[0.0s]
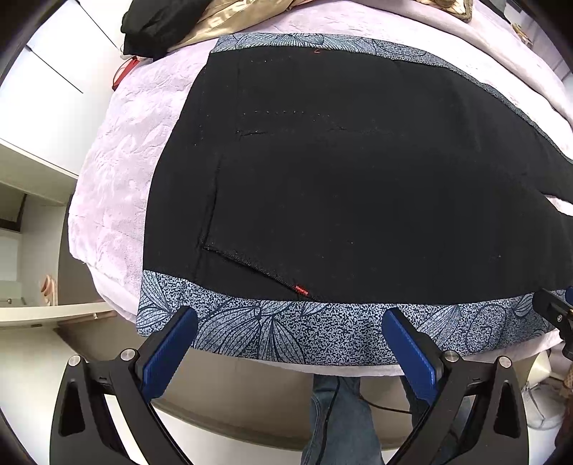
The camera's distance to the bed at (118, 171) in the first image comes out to 18.9 cm.
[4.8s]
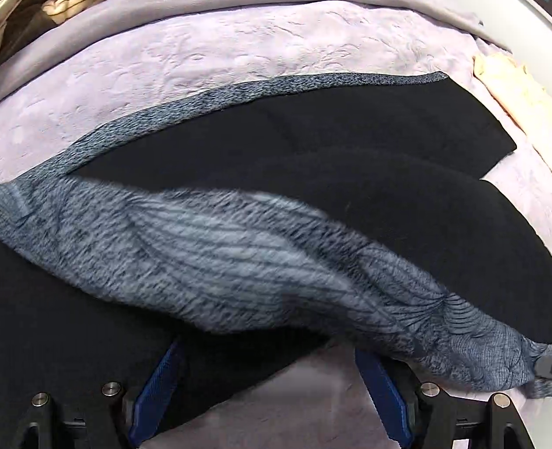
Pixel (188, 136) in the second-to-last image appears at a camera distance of 17.7 cm.
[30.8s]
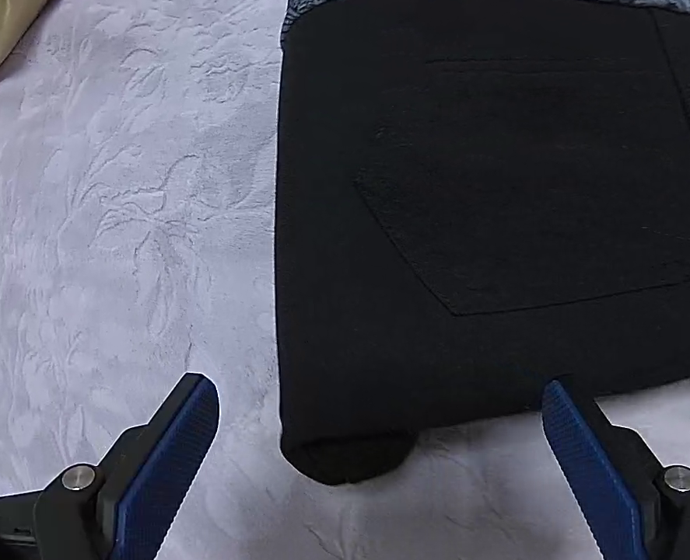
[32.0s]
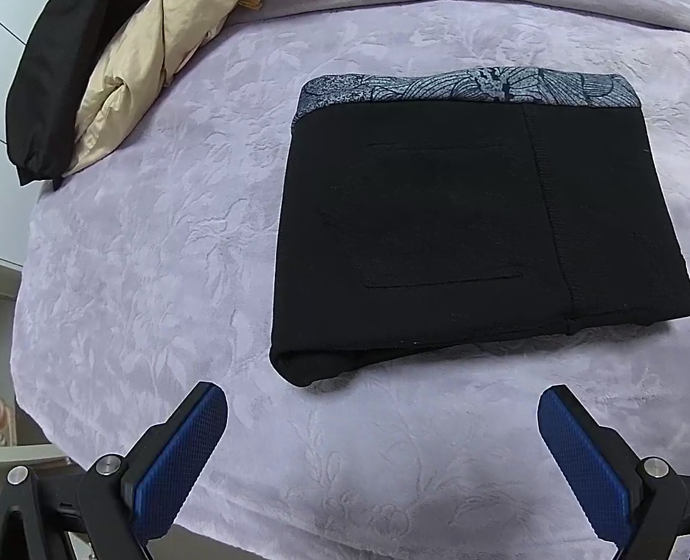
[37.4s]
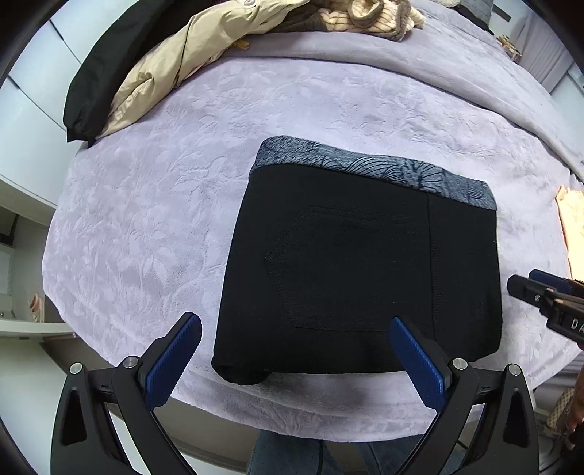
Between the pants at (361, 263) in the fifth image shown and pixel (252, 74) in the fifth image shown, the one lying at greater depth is pixel (252, 74) in the fifth image shown.
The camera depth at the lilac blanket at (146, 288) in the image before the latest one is 34.1 cm.
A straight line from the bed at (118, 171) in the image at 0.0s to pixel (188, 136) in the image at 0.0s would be 10.3 cm long.
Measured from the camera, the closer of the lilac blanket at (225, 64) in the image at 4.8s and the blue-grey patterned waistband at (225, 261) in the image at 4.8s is the blue-grey patterned waistband.
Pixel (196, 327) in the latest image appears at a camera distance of 10.5 cm.
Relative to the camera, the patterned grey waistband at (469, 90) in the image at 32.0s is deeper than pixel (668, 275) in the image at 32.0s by 5.5 cm.
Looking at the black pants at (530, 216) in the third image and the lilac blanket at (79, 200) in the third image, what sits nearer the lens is the black pants.
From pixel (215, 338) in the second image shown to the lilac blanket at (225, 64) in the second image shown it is 23.0 cm.
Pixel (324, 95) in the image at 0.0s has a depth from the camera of 16.7 cm.
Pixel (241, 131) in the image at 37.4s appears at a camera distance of 27.1 cm.
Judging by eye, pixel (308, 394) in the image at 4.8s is 13.2 cm from the camera.
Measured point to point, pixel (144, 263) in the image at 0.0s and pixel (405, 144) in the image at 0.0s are 24.0 cm apart.
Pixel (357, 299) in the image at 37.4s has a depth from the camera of 16.1 cm.
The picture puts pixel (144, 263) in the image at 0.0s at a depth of 15.9 cm.
